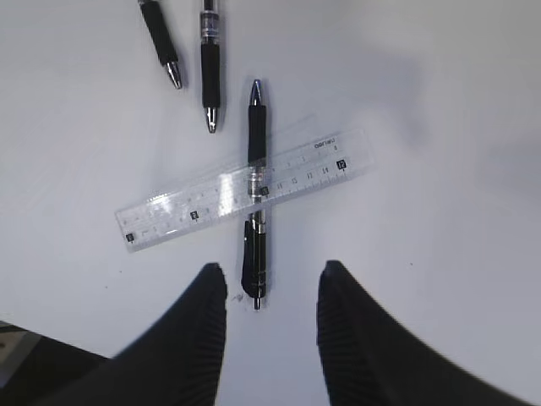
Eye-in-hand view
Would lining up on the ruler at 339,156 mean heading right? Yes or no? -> Yes.
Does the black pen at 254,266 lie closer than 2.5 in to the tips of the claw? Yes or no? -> No.
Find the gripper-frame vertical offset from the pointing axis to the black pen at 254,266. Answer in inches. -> down 3.3
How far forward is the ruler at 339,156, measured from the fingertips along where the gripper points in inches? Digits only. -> 5.0
